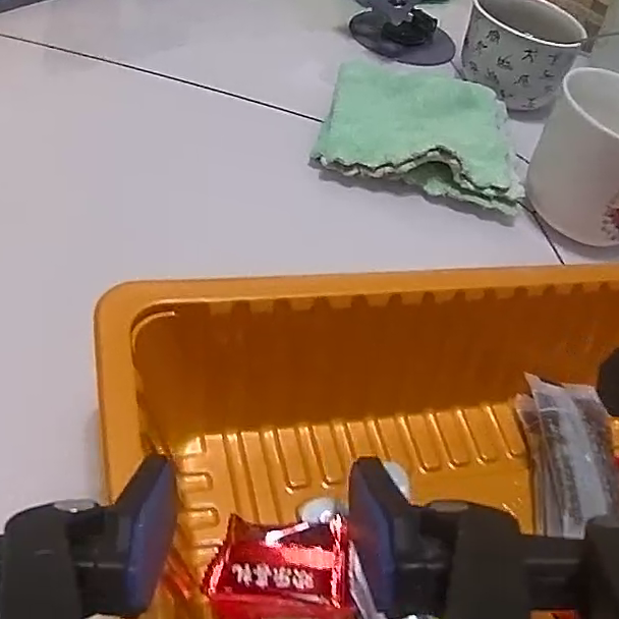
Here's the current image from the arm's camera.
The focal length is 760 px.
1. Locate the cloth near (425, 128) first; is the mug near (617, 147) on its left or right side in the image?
right
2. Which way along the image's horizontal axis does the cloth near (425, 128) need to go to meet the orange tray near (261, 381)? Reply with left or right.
left
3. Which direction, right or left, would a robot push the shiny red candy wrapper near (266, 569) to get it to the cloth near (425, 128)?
right
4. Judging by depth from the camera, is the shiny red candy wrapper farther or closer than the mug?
closer
